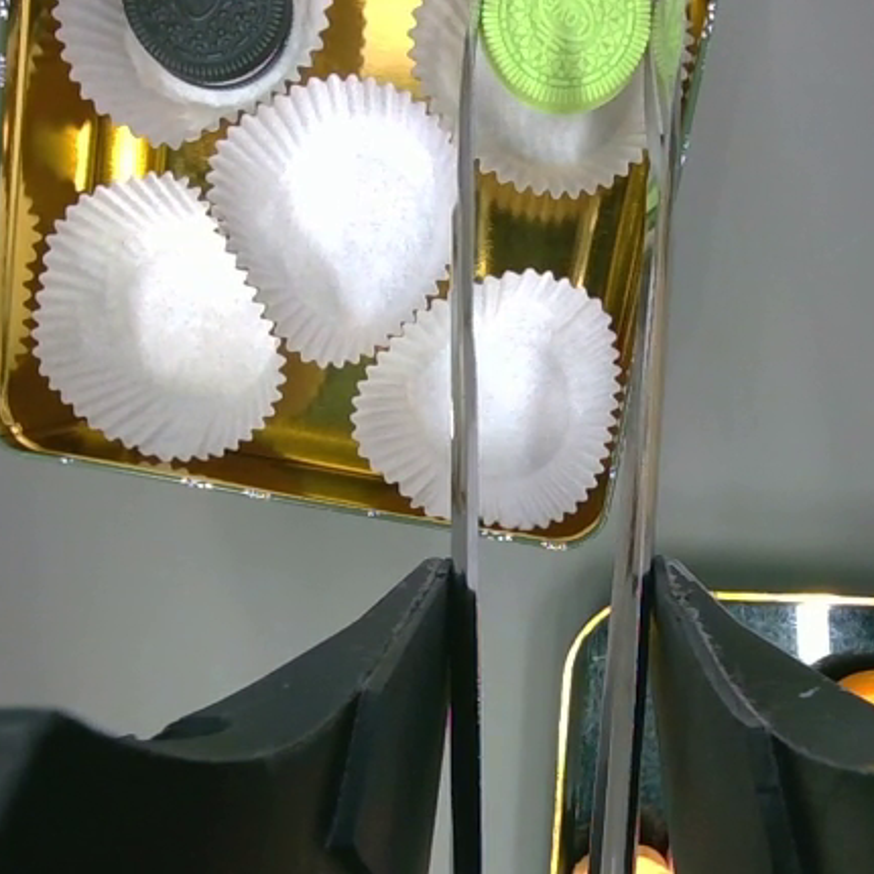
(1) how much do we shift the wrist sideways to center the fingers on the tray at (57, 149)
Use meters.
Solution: 0.135 meters left
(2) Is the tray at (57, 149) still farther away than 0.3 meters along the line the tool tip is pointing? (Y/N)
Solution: N
